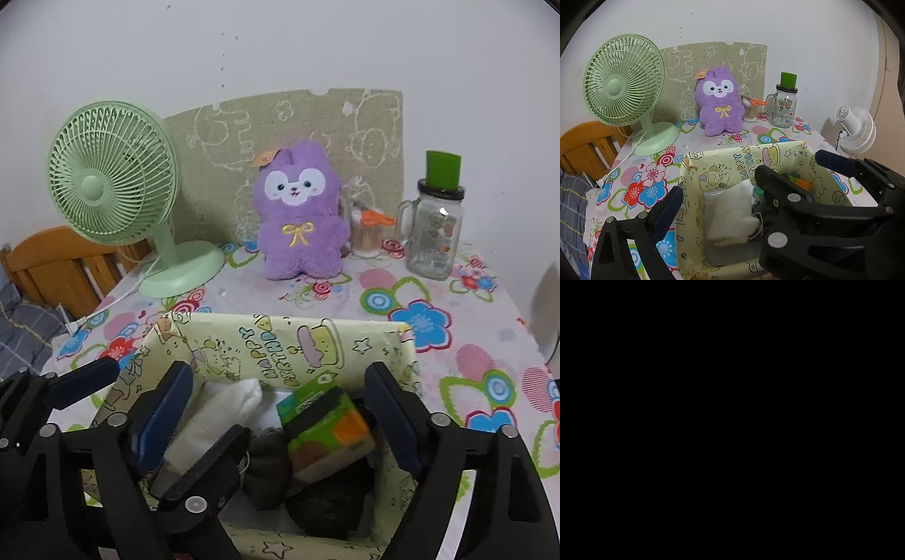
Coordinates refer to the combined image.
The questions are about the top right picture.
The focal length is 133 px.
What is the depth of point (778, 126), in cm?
42.5
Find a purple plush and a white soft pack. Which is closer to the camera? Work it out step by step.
Purple plush: pixel (719, 103), depth: about 34.7 cm
White soft pack: pixel (730, 212), depth: about 13.8 cm
Depths: 13.8 < 34.7
Answer: white soft pack
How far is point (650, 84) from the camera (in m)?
0.205
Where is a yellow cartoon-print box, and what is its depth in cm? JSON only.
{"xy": [732, 155], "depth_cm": 18.3}
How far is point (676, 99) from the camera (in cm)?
41.5
